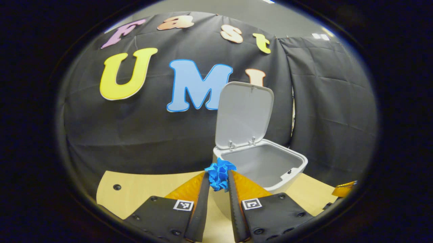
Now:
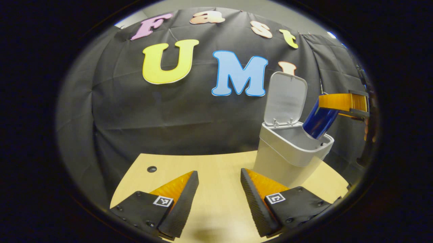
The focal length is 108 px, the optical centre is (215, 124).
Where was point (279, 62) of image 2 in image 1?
[246, 70]
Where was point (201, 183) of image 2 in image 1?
hidden
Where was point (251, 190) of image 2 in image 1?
on the gripper
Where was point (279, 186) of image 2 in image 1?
on the gripper
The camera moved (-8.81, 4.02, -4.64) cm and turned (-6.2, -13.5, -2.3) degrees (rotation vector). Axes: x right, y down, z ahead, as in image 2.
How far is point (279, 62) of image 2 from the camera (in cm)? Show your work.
In image 1: (246, 70)
Lens distortion: too large to triangulate
Depth by eye ≈ 47.9 cm
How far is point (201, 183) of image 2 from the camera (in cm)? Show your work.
In image 1: hidden, so can't triangulate
Depth by eye ≈ 35.4 cm
